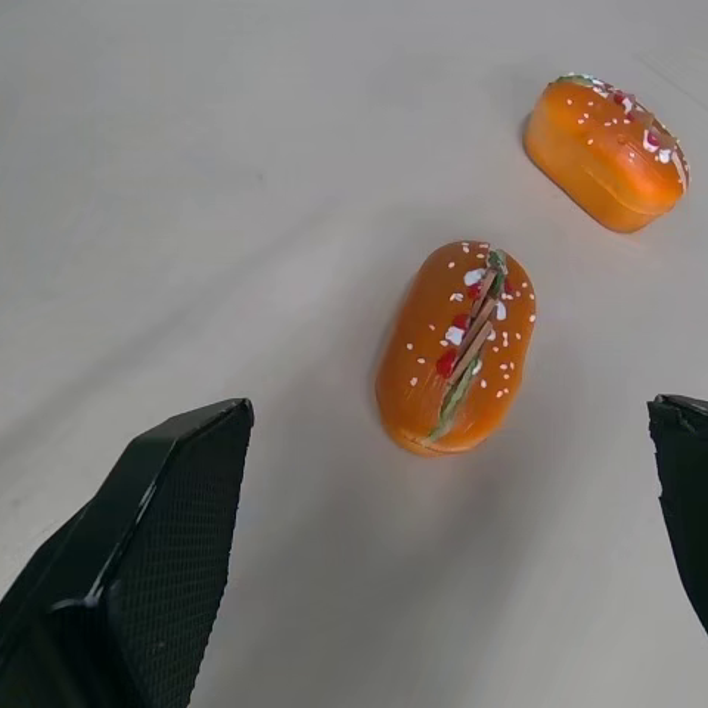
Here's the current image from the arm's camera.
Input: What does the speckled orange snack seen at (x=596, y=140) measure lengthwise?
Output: 8.2 cm
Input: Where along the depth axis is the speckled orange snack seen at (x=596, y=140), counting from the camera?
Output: 26.4 cm
